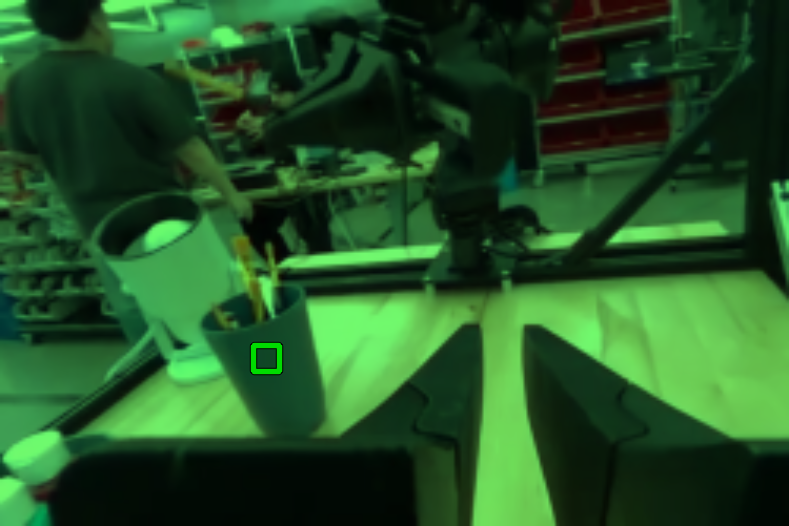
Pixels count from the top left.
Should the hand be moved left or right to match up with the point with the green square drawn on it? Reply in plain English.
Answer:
Left, no doubt.
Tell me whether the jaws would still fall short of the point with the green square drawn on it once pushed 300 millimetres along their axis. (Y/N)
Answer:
N
